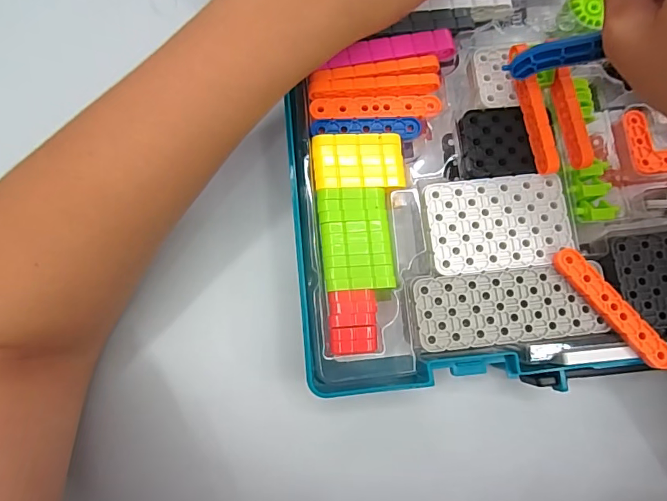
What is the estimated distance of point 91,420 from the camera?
250 mm

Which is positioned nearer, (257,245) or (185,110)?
(185,110)

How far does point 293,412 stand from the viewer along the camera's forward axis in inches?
10.06

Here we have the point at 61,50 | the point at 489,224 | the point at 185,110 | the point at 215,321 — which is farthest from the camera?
the point at 61,50

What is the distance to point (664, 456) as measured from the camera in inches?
10.05

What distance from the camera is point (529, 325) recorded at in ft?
0.748

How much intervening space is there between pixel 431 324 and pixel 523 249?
64mm

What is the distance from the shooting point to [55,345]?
0.680ft

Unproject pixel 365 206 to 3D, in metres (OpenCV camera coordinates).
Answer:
(0.017, -0.024, 0.237)

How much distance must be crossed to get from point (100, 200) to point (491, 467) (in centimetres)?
24.5

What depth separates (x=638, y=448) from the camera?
255 millimetres

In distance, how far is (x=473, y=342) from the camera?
0.741ft

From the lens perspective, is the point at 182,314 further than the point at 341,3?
Yes

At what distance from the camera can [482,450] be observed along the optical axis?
0.249 meters

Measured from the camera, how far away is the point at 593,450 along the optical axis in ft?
0.838

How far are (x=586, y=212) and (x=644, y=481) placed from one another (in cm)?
15.9

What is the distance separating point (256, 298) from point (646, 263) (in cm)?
21.8

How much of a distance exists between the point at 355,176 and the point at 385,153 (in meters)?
0.022

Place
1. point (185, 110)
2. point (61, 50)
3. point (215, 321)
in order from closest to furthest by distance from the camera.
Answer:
point (185, 110)
point (215, 321)
point (61, 50)

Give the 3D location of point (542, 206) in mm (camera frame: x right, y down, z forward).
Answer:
(114, -24, 239)

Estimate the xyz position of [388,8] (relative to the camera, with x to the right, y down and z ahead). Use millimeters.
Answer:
(26, -112, 204)

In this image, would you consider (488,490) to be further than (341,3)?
Yes

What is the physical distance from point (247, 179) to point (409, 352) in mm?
145
